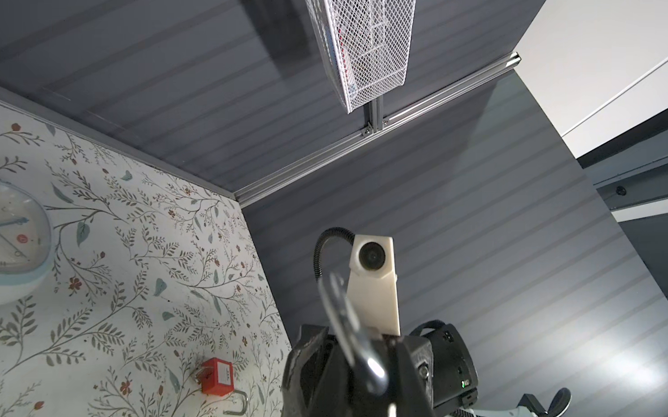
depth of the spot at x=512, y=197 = 0.811 meters.
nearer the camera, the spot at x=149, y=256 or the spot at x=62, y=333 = The spot at x=62, y=333.
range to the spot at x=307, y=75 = 0.577 meters.
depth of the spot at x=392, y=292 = 0.237 meters.
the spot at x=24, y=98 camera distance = 0.394 meters.
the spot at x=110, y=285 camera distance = 0.389 meters.
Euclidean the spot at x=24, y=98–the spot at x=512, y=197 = 0.973 meters.
